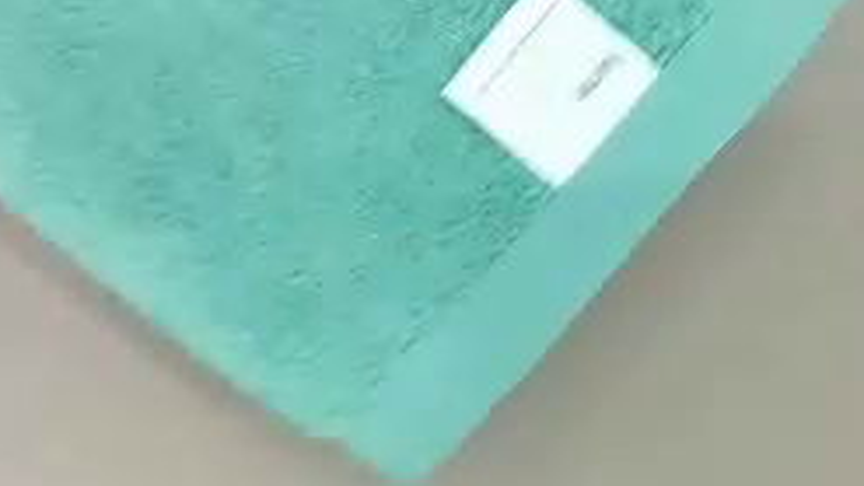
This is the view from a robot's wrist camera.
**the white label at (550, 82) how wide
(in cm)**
3.1 cm

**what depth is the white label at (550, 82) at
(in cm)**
25.6 cm

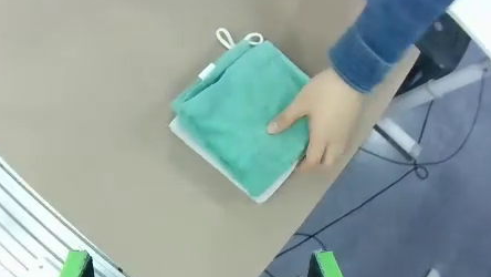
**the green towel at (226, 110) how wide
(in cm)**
17.4 cm

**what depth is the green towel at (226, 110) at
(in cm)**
55.1 cm

